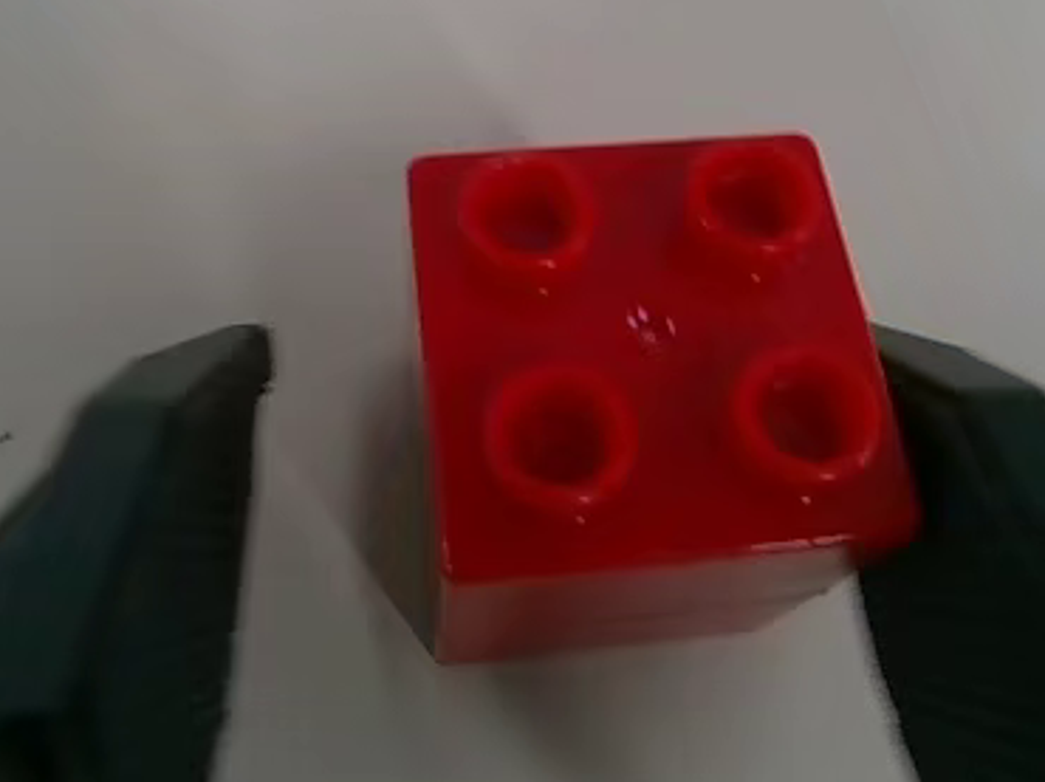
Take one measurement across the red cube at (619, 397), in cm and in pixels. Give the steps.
Actual span ≈ 3.2 cm
Opposite edges: (428, 409), (882, 382)
Apparent span = √((882 - 428)² + (409 - 382)²) = 455 px
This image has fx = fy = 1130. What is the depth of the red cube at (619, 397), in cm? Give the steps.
Distance from the camera = focal length · actual span / apparent span = 1130 · 3.2 / 455 = 7.9 cm
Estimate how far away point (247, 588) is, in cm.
9.9
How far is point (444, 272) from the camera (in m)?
0.081
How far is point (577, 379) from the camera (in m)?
0.075
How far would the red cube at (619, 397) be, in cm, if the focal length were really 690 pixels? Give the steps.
Distance from the camera = focal length · actual span / apparent span = 690 · 3.2 / 455 = 4.9 cm
